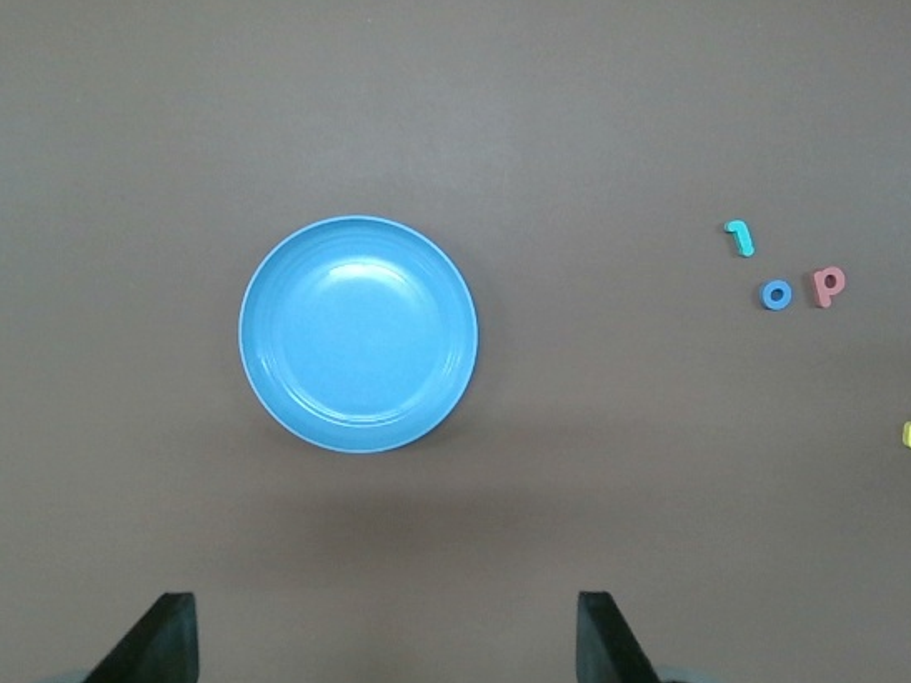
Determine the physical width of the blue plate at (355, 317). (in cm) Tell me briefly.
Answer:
Close to 19.6 centimeters.
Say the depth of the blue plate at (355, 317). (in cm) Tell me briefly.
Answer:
It's roughly 55.0 centimeters from the lens.
